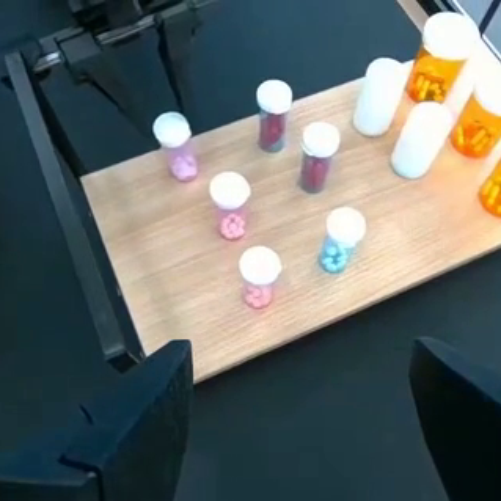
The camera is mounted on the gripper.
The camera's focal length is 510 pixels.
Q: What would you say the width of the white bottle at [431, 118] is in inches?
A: The estimated width of the white bottle at [431, 118] is 1.2 in.
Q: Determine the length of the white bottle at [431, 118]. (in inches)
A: In real life, the white bottle at [431, 118] is about 2.5 in long.
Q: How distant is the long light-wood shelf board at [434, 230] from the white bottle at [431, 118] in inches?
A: The Euclidean distance from the white bottle at [431, 118] to the long light-wood shelf board at [434, 230] measures 3.5 in.
